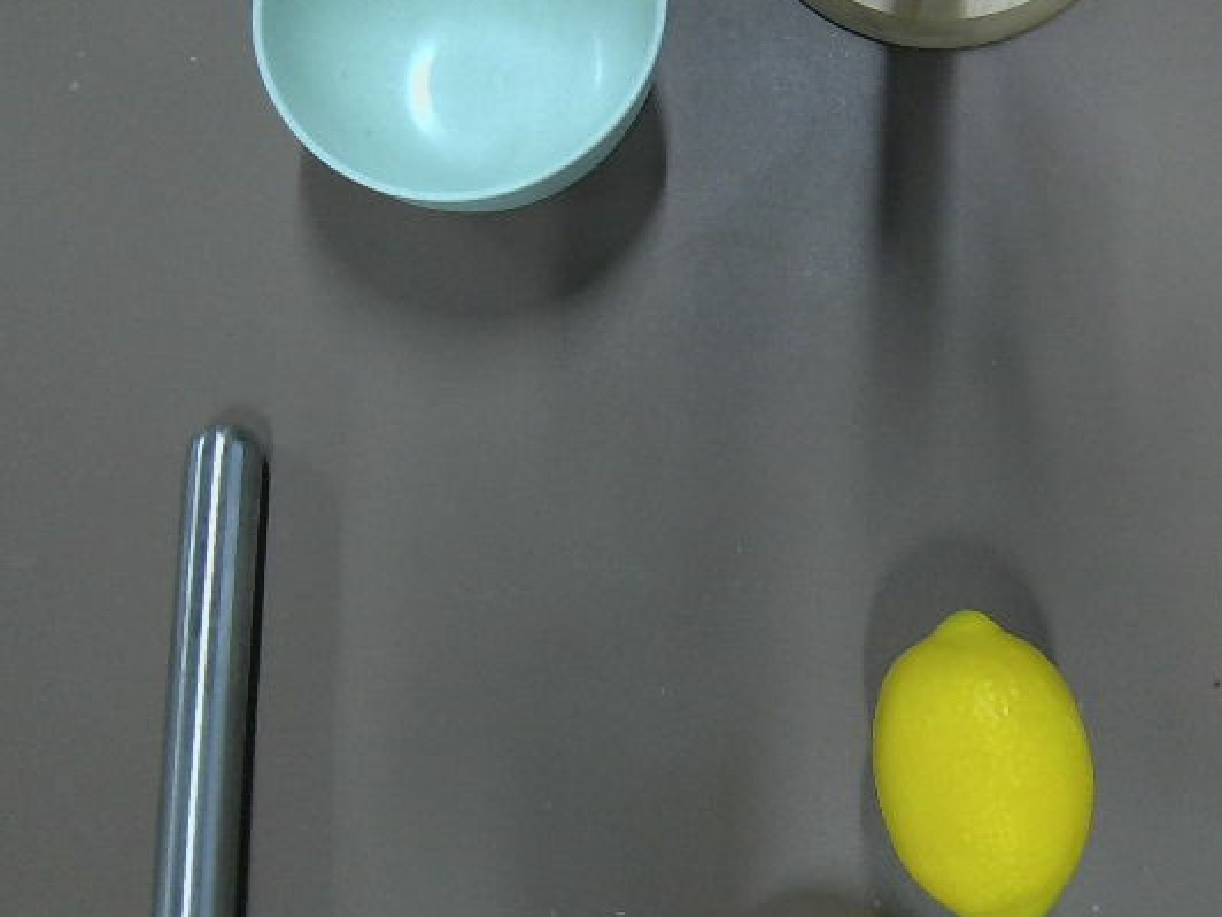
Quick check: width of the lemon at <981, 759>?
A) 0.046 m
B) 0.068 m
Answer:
B) 0.068 m
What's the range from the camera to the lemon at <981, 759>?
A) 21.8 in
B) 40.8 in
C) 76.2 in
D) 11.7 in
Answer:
D) 11.7 in
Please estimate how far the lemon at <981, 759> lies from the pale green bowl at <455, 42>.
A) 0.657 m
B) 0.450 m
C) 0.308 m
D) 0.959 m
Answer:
C) 0.308 m
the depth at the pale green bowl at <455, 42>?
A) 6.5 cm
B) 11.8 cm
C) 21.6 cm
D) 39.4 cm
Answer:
D) 39.4 cm
